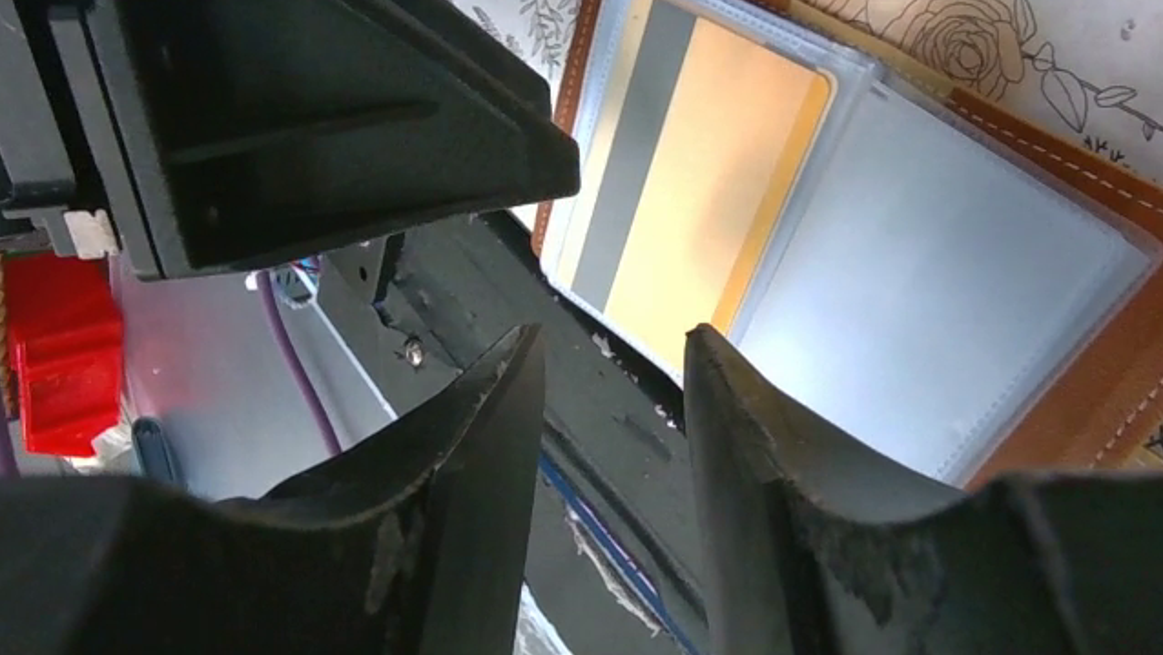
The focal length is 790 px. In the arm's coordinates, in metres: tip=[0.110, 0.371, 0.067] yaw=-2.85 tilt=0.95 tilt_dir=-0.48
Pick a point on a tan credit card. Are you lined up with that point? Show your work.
Tan credit card: at (713, 106)
Spot straight below the gripper: (758, 285)
Gap right in the image ≈ -0.014 m
Gap up in the image ≈ 0.040 m
Image right, in the arm's axes = (cos(yaw), sin(yaw)) = (cos(-2.85), sin(-2.85)) = (-0.958, -0.287)
Image up, in the arm's axes = (-sin(yaw), cos(yaw)) = (0.287, -0.958)
Move = gap right × image right + gap up × image up = -0.014 × (-0.958, -0.287) + 0.040 × (0.287, -0.958) = (0.025, -0.034) m
Goal = tip + move = (0.110, 0.371) + (0.025, -0.034) = (0.135, 0.337) m
Distance to move = √(0.025² + (-0.034)²) = 0.042 m
Lined up (within 0.02 m)? 0.042 ≥ 0.02, so no
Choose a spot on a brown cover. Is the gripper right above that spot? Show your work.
Brown cover: at (1111, 398)
Spot straight below the gripper: (758, 285)
Gap right in the image ≈ 0.074 m
Gap up in the image ≈ -0.001 m
Image right, in the arm's axes = (cos(yaw), sin(yaw)) = (cos(-2.85), sin(-2.85)) = (-0.958, -0.287)
Image up, in the arm's axes = (-sin(yaw), cos(yaw)) = (0.287, -0.958)
Move = gap right × image right + gap up × image up = 0.074 × (-0.958, -0.287) + (-0.001) × (0.287, -0.958) = (-0.071, -0.020) m
Goal = tip + move = (0.110, 0.371) + (-0.071, -0.020) = (0.039, 0.351) m
Distance to move = √((-0.071)² + (-0.020)²) = 0.074 m
Lined up (within 0.02 m)? 0.074 ≥ 0.02, so no
